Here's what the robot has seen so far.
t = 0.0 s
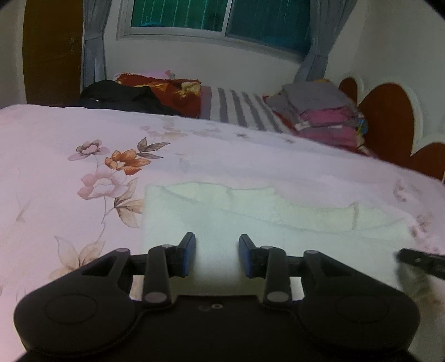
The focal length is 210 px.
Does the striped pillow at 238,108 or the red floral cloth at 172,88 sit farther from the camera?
The striped pillow.

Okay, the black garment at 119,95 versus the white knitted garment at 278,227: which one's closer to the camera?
The white knitted garment.

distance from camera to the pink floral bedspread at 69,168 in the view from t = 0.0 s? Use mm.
205 mm.

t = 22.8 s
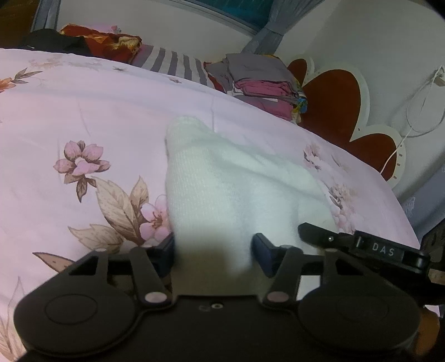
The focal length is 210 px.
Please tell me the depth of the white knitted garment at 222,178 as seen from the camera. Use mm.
176 mm.

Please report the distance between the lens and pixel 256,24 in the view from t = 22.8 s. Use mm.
1305 mm.

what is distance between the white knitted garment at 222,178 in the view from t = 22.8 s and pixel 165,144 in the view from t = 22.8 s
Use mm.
77 mm.

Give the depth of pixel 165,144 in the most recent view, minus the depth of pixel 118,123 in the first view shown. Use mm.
-94 mm.

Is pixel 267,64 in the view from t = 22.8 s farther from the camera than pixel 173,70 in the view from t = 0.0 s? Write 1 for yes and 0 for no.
0

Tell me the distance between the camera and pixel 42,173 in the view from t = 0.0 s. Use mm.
187 mm.

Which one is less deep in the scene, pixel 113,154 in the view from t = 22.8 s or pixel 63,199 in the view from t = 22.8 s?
Pixel 63,199 in the view from t = 22.8 s.

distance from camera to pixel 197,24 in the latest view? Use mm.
1236 mm.

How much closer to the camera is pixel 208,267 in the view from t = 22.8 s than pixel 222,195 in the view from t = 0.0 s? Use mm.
86 mm.

